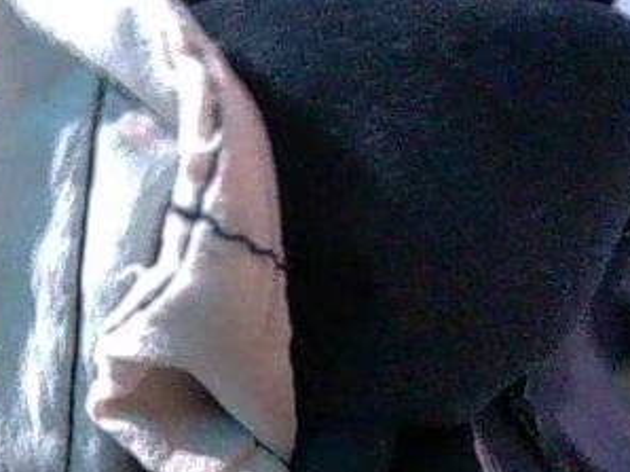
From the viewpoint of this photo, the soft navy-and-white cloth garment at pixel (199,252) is 62 millimeters away.
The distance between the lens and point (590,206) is 77 millimeters.
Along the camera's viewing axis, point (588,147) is 75 millimeters out.
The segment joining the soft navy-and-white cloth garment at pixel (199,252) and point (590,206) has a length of 36 millimeters.
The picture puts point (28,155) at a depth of 76 millimeters.
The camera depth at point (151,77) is 68 millimeters.
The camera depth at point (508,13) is 73 millimeters.
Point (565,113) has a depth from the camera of 74 millimeters.
